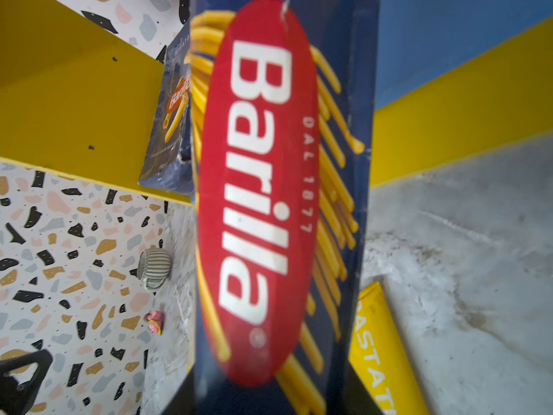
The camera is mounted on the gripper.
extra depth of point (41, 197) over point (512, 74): 18 inches.
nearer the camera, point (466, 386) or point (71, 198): Point (466, 386).
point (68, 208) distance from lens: 28 inches.
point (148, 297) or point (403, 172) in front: Point (403, 172).
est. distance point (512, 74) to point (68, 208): 39 inches.
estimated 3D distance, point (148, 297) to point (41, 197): 17 inches.
